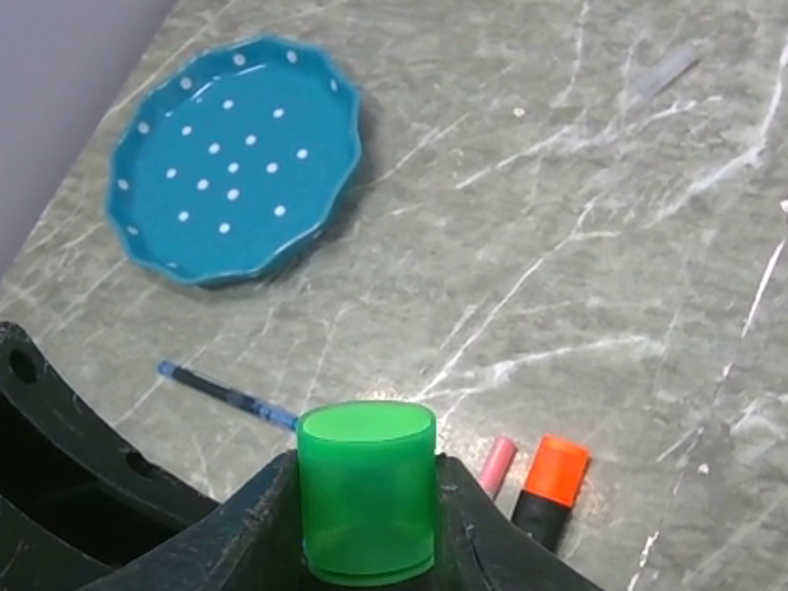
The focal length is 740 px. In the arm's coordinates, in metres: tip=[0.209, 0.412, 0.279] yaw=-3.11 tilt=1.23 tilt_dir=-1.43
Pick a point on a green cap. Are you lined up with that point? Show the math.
Green cap: pixel (367, 453)
Where the gripper would land if lowered straight down: (365, 476)
Offset right in the picture ≈ 0.006 m
Offset up in the picture ≈ 0.001 m
Picture right, in the arm's axes = (cos(yaw), sin(yaw)) = (cos(-3.11), sin(-3.11)) = (-1.000, -0.032)
Picture up, in the arm's axes = (-sin(yaw), cos(yaw)) = (0.032, -1.000)
Move = offset right × picture right + offset up × picture up = 0.006 × (-1.000, -0.032) + 0.001 × (0.032, -1.000) = (-0.006, -0.001) m
New position = tip + move = (0.209, 0.412) + (-0.006, -0.001) = (0.203, 0.411) m
Distance to move = √((-0.006)² + (-0.001)²) = 0.006 m
Lined up (within 0.02 m)? 0.006 < 0.02, so yes
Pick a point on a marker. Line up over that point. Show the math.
Marker: pixel (547, 500)
Where the gripper would land if lowered straight down: (365, 476)
Offset right in the picture ≈ 0.007 m
Offset up in the picture ≈ 0.038 m, ignoring height (the point only appears below the landing spot because of the viewpoint)
Picture right, in the arm's axes = (cos(yaw), sin(yaw)) = (cos(-3.11), sin(-3.11)) = (-1.000, -0.032)
Picture up, in the arm's axes = (-sin(yaw), cos(yaw)) = (0.032, -1.000)
Move = offset right × picture right + offset up × picture up = 0.007 × (-1.000, -0.032) + 0.038 × (0.032, -1.000) = (-0.006, -0.038) m
New position = tip + move = (0.209, 0.412) + (-0.006, -0.038) = (0.203, 0.374) m
Distance to move = √((-0.006)² + (-0.038)²) = 0.038 m
Already lined up (within 0.02 m)? 0.038 ≥ 0.02, so no
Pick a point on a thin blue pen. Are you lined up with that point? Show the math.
Thin blue pen: pixel (276, 416)
Where the gripper would land if lowered straight down: (365, 476)
Offset right in the picture ≈ -0.155 m
Offset up in the picture ≈ 0.101 m
Picture right, in the arm's axes = (cos(yaw), sin(yaw)) = (cos(-3.11), sin(-3.11)) = (-1.000, -0.032)
Picture up, in the arm's axes = (-sin(yaw), cos(yaw)) = (0.032, -1.000)
Move = offset right × picture right + offset up × picture up = -0.155 × (-1.000, -0.032) + 0.101 × (0.032, -1.000) = (0.158, -0.096) m
New position = tip + move = (0.209, 0.412) + (0.158, -0.096) = (0.367, 0.316) m
Distance to move = √(0.158² + (-0.096)²) = 0.185 m
Lined up (within 0.02 m)? 0.185 ≥ 0.02, so no
